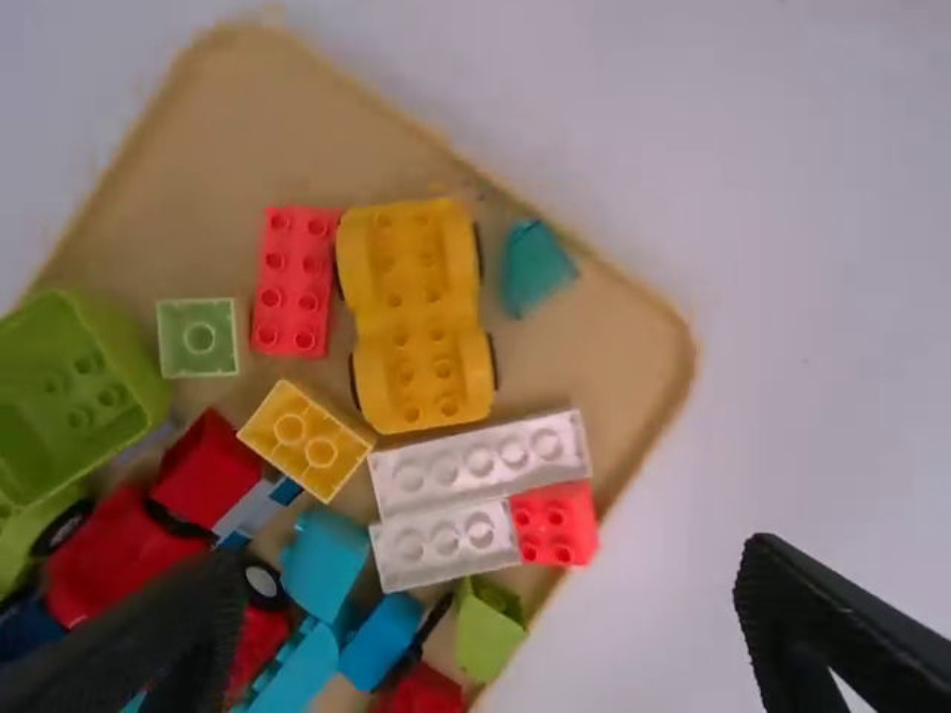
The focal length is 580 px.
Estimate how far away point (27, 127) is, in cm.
26.6
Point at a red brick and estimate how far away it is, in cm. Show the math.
Position in the image: (294, 281)
Edge pixels: (288, 357), (303, 206)
Span in the image = √((303 - 288)² + (357 - 206)²) = 152 px
Real span ≈ 6.8 cm
Distance from the camera = focal length × real span / span in the image = 580 × 6.8 / 152 = 25.9 cm
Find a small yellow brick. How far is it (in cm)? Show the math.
Position in the image: (308, 440)
Edge pixels: (261, 403), (352, 472)
Span in the image = √((352 - 261)² + (472 - 403)²) = 114 px
Real span ≈ 5.0 cm
Distance from the camera = focal length × real span / span in the image = 580 × 5.0 / 114 = 25.4 cm
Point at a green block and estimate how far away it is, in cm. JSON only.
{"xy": [76, 392], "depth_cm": 24.6}
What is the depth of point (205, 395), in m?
0.27
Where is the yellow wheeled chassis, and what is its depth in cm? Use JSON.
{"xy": [416, 317], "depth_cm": 25.4}
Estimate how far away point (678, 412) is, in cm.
28.3
